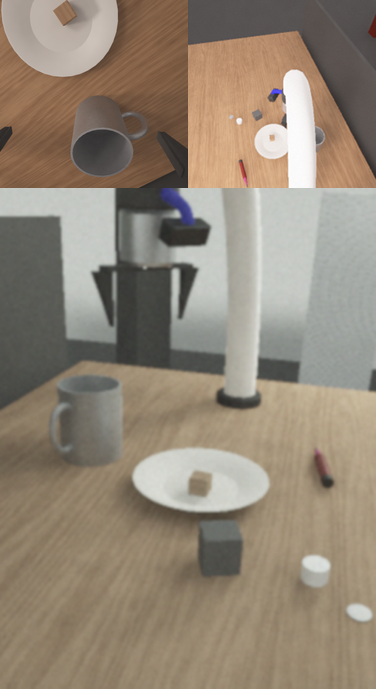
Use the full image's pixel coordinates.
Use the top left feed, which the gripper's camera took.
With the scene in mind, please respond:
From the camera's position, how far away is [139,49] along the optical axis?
1.018ft

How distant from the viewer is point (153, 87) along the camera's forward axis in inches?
13.34

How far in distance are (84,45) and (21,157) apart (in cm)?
29.4

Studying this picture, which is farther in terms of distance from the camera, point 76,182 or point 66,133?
point 76,182

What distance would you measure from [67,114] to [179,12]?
269 mm

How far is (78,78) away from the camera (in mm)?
328

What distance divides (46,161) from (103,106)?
8.55 inches

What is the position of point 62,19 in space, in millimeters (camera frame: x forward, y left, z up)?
(261, 48, 112)

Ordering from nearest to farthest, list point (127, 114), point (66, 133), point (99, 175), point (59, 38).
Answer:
1. point (99, 175)
2. point (59, 38)
3. point (127, 114)
4. point (66, 133)

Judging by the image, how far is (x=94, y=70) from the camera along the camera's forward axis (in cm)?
32.3

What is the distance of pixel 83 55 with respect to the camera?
0.988ft

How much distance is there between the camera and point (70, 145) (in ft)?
1.274

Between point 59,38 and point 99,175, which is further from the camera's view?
point 59,38

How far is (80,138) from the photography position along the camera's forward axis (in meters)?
0.327

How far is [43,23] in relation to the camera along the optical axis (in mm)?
285

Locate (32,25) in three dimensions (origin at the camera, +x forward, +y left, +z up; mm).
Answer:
(286, 102, 115)

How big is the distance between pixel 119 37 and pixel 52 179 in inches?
14.31
